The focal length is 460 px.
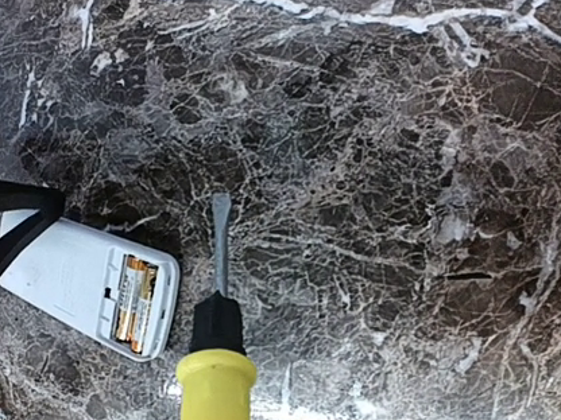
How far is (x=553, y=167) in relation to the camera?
6.13 inches

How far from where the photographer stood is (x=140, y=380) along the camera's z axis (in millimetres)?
221

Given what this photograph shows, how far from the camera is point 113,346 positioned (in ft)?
0.694

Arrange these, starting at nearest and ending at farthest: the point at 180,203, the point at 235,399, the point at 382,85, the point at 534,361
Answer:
the point at 235,399
the point at 534,361
the point at 382,85
the point at 180,203

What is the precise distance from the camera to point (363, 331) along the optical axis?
0.181 m

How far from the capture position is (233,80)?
0.208 m

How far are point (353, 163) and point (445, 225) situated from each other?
0.044 meters

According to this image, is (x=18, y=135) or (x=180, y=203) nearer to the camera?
(x=180, y=203)

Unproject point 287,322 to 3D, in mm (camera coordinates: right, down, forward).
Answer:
(4, 48, 193)

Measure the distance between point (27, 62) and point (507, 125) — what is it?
284mm

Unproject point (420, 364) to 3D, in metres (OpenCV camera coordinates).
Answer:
(0.057, 0.060, 0.171)

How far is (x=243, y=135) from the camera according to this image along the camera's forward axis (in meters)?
0.205

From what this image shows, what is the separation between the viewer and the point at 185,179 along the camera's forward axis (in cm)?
21.6

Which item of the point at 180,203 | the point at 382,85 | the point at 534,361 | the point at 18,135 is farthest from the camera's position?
the point at 18,135

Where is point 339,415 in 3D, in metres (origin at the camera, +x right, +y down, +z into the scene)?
(0.027, 0.086, 0.182)

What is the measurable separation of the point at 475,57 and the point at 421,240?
0.076m

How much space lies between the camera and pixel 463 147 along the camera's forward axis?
0.555 feet

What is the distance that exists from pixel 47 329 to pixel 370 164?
8.28 inches

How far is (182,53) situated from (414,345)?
0.172 m

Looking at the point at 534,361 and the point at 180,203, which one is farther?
the point at 180,203

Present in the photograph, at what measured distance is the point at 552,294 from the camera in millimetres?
154

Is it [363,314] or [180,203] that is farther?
[180,203]

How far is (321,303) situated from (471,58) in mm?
117
